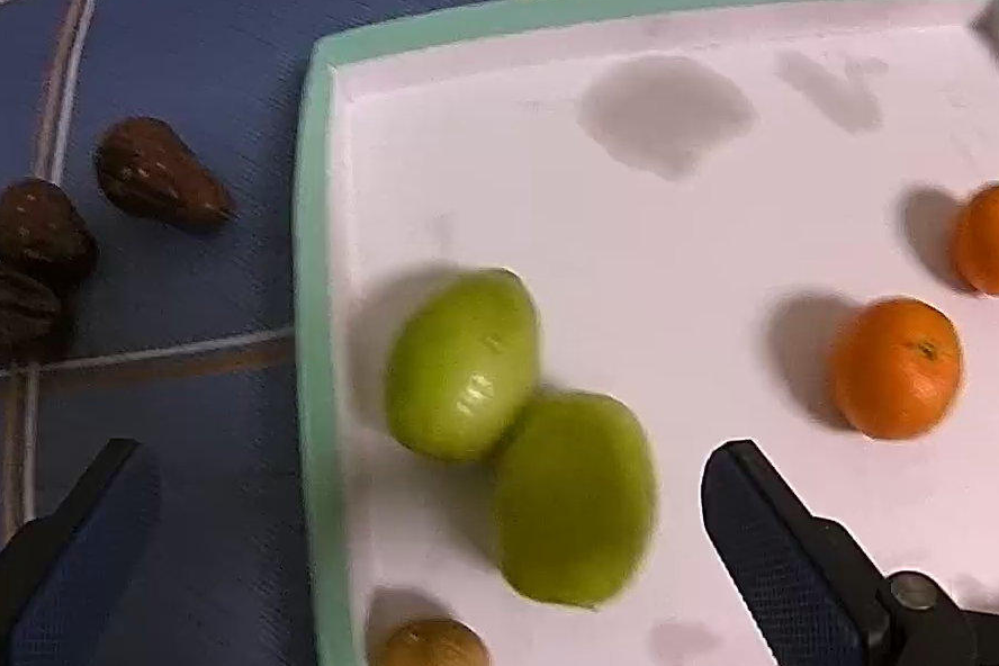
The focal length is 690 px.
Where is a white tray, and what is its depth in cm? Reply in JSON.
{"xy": [701, 169], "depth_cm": 21.0}
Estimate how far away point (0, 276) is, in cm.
21.1
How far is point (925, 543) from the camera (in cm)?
14.5
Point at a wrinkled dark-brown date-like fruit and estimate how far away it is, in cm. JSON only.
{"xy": [151, 174], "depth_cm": 21.7}
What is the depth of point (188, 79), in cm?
26.4
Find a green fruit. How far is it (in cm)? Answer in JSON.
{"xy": [464, 362], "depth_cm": 15.8}
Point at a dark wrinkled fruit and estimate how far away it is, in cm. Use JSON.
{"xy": [38, 235], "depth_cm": 21.6}
